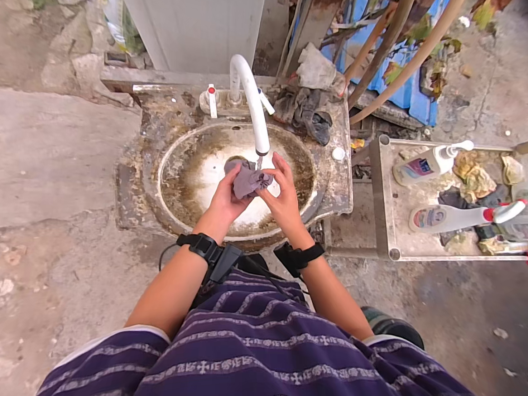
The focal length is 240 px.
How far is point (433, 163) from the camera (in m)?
0.71
